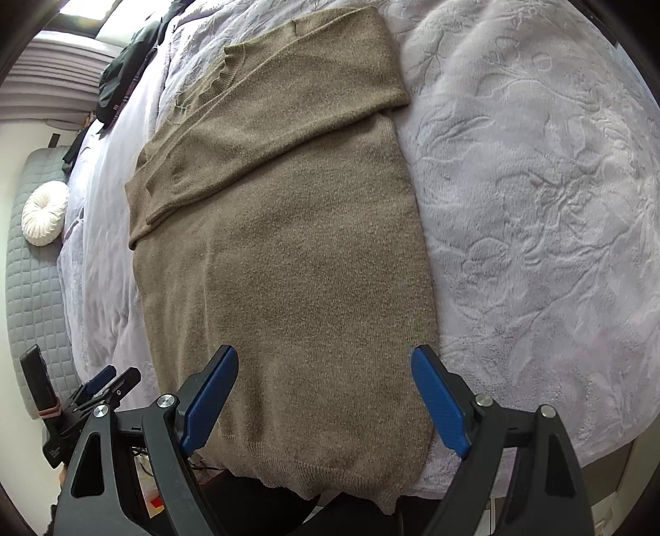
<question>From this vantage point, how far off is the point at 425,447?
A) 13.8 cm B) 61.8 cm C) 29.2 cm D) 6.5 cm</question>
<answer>A)</answer>
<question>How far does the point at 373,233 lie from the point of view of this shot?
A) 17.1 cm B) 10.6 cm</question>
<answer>A)</answer>
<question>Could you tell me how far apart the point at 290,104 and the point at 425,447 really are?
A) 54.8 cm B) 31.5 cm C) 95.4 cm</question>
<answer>B)</answer>
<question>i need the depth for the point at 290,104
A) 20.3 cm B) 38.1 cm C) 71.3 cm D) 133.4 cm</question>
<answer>A)</answer>
